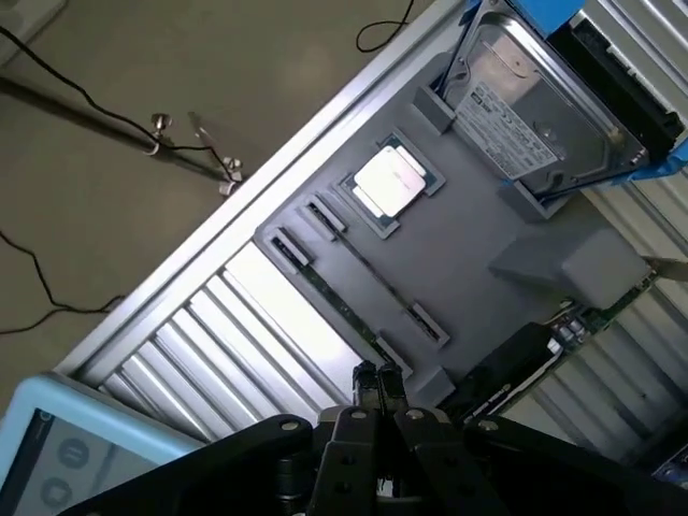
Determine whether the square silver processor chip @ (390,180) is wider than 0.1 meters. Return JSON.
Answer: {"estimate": false}
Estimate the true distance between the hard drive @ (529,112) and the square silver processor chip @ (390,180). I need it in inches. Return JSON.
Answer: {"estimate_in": 4.5}
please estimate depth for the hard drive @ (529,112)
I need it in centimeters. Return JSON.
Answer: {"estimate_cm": 21.1}
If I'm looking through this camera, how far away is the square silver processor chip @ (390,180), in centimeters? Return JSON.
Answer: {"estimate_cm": 30.8}
